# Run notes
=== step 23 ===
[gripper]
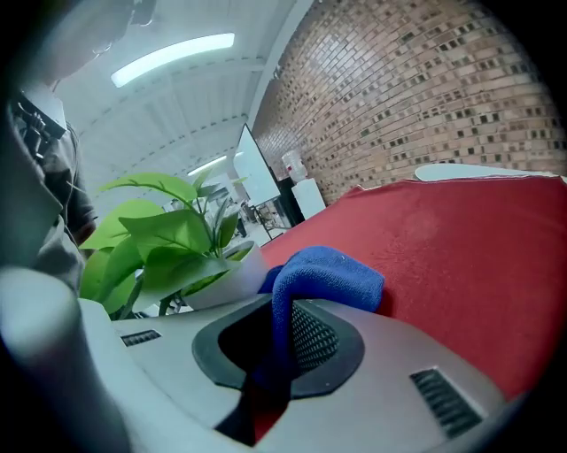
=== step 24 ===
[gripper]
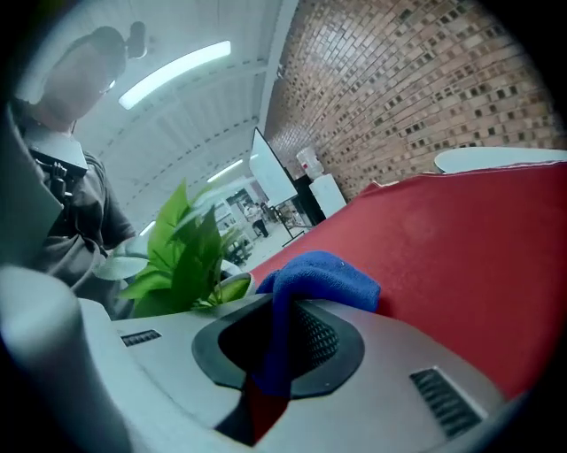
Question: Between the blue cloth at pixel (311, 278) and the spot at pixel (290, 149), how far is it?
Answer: ~3.9 metres

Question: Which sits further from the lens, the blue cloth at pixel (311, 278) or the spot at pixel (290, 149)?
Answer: the spot at pixel (290, 149)

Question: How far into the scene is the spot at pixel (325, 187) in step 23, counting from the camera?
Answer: ~2.6 metres

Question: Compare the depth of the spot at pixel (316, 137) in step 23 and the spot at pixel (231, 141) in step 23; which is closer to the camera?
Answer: the spot at pixel (316, 137) in step 23

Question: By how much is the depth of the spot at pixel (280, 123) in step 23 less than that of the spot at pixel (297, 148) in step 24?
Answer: 0.4 metres

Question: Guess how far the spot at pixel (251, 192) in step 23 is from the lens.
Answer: ~3.1 metres

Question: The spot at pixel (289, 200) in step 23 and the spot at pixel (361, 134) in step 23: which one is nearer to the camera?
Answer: the spot at pixel (361, 134) in step 23

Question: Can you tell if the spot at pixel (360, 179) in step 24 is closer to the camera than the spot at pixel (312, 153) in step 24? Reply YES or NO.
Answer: YES

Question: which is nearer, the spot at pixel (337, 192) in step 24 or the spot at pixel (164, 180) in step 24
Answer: the spot at pixel (337, 192) in step 24

